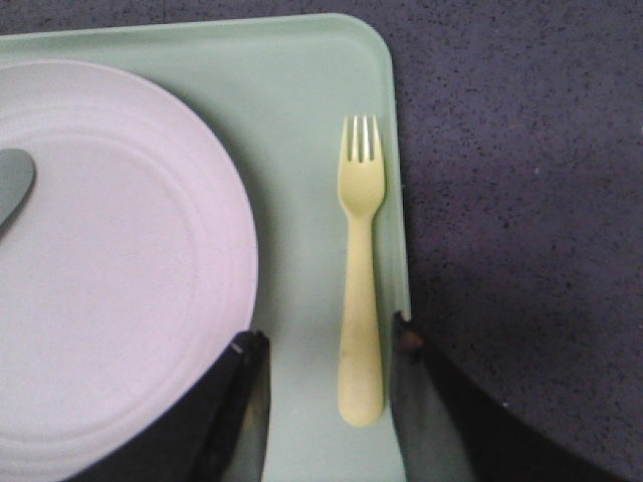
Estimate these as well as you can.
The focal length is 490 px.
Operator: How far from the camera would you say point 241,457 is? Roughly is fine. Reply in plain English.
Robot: Roughly 3 inches from the viewpoint.
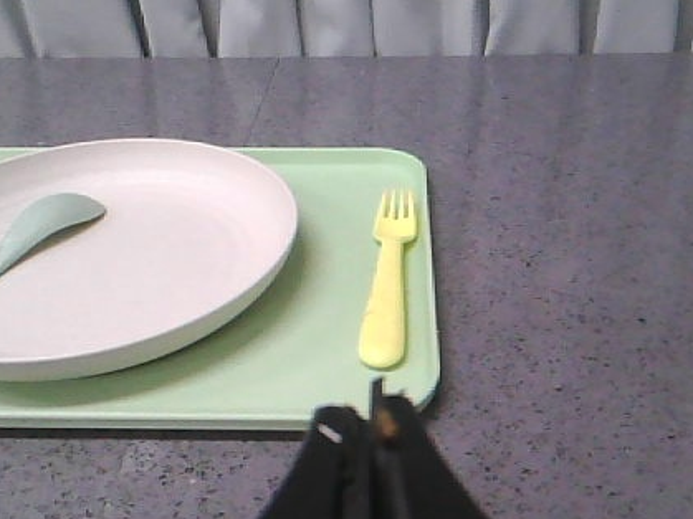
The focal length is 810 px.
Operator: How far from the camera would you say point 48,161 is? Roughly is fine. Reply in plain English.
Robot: Roughly 21 inches from the viewpoint.
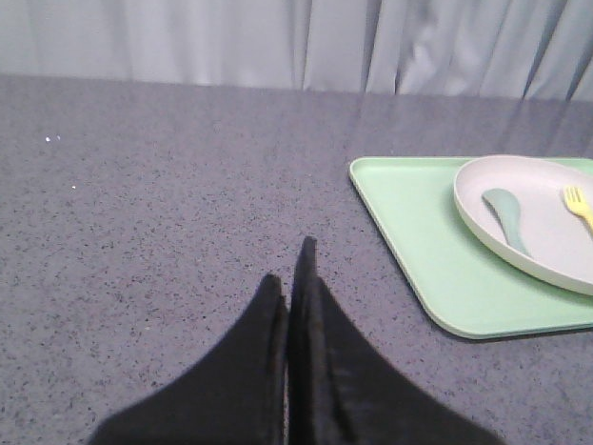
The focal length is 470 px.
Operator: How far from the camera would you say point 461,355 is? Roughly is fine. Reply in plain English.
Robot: Roughly 14 inches from the viewpoint.
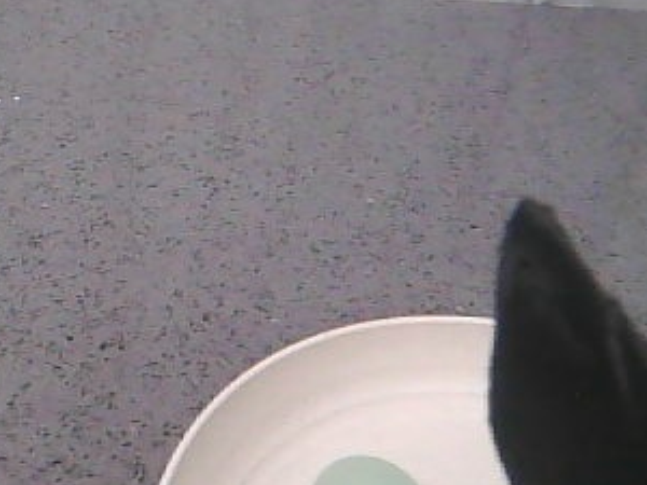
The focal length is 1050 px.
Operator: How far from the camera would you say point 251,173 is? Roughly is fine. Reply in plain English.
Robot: Roughly 21 inches from the viewpoint.
